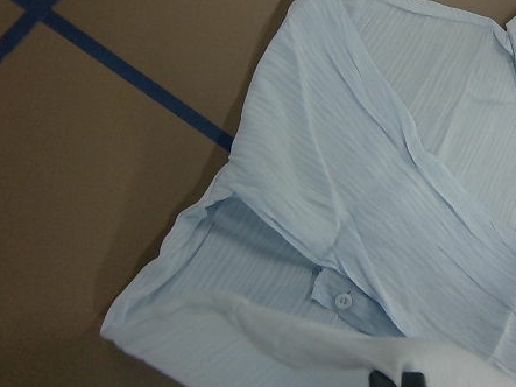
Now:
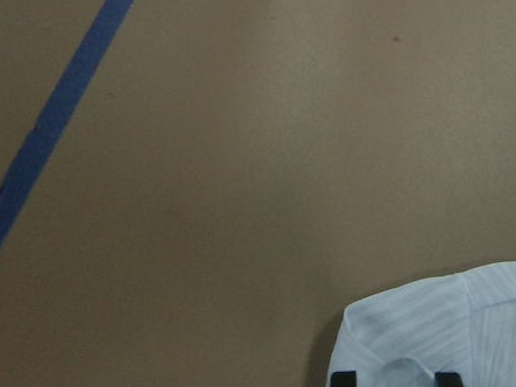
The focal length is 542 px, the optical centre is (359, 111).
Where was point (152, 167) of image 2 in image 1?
out of view
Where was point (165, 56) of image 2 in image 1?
out of view
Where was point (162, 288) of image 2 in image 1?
out of view
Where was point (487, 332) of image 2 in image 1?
[372, 9]
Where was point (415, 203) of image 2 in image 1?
out of view
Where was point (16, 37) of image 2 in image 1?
out of view
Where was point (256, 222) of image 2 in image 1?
out of view
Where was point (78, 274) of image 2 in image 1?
out of view
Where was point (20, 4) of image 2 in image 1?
out of view
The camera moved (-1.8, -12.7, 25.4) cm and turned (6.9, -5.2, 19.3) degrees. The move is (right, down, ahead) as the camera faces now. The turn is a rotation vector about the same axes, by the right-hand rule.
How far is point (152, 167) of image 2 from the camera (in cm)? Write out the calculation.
Match in image 1: out of view, so can't triangulate
Estimated depth ≈ 20.3 cm
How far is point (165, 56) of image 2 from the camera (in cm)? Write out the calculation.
Match in image 1: out of view, so can't triangulate
Estimated depth ≈ 22.3 cm
